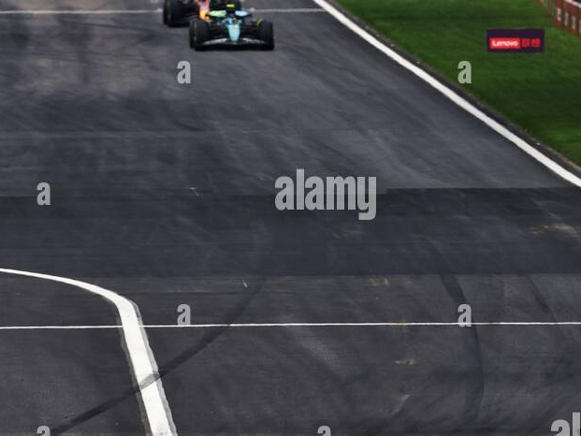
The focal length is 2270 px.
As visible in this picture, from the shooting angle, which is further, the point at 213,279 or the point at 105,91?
the point at 105,91

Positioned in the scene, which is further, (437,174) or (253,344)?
(437,174)

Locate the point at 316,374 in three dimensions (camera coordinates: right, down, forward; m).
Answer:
(0.31, 1.86, 26.89)

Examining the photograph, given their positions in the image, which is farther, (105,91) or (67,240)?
(105,91)

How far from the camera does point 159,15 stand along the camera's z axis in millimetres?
66560

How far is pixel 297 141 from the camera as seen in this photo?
152 ft

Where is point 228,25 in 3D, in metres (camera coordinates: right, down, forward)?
(-1.59, -4.95, 58.39)

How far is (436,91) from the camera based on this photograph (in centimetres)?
5348

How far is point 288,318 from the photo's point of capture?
30353mm

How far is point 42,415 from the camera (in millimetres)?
24667

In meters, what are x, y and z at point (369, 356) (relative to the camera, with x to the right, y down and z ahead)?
(0.97, 1.71, 27.86)

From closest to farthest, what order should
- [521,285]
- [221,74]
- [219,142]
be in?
[521,285]
[219,142]
[221,74]

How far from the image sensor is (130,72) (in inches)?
2191

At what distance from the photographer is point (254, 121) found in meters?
48.6

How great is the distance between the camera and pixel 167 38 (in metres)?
61.6

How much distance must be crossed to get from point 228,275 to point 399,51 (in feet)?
90.6

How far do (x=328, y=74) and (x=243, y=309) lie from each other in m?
25.4

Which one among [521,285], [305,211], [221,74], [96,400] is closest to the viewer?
[96,400]

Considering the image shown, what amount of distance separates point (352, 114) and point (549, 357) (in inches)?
892

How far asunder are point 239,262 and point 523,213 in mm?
6405

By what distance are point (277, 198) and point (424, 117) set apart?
10362 millimetres

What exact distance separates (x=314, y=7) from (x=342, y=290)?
1493 inches

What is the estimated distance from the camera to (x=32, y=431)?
23.9 meters
